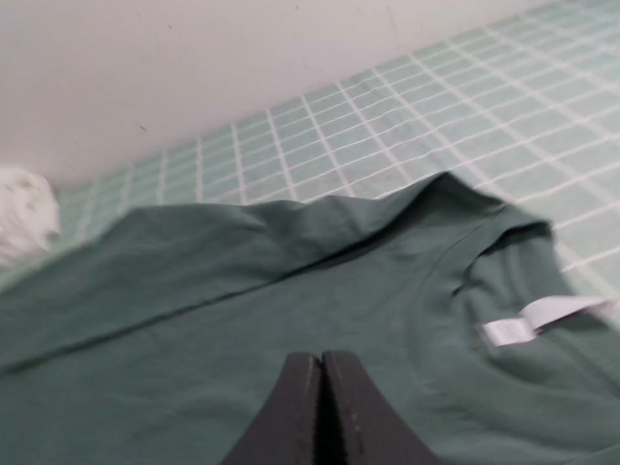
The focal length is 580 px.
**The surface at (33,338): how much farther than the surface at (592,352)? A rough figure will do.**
207 millimetres

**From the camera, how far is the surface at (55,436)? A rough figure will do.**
384 millimetres

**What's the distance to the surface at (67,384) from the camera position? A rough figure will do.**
423 millimetres

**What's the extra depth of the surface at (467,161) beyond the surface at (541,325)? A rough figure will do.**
178 millimetres

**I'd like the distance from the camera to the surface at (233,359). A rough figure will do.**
381 millimetres

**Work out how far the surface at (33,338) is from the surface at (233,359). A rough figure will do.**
209 millimetres

